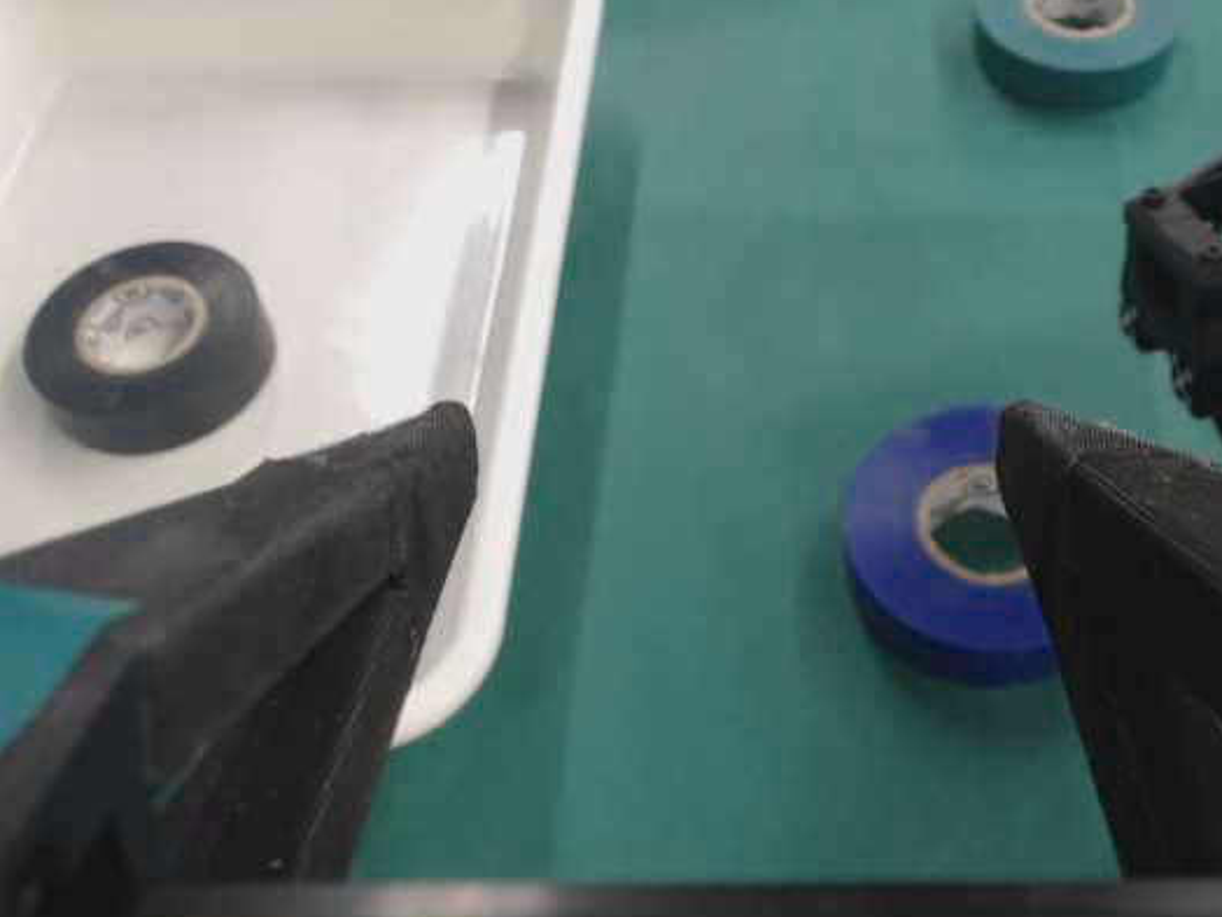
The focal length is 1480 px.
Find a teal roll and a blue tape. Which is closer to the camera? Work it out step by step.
Teal roll: pixel (1073, 19), depth ≈ 52.4 cm
Blue tape: pixel (964, 631), depth ≈ 36.7 cm
Depths: 36.7 < 52.4
Closer: blue tape
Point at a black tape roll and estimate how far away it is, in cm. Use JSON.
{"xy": [150, 346], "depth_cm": 43.6}
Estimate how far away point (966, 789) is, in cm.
36.3
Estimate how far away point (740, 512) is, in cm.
41.4
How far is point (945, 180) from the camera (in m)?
0.492
